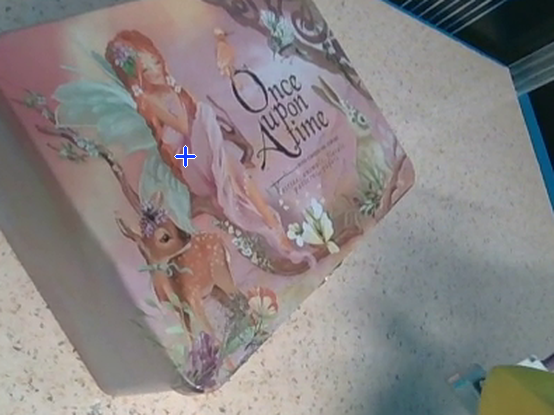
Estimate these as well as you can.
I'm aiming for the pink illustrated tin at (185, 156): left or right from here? left
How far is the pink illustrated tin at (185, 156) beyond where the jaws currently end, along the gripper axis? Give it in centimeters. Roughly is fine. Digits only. 18
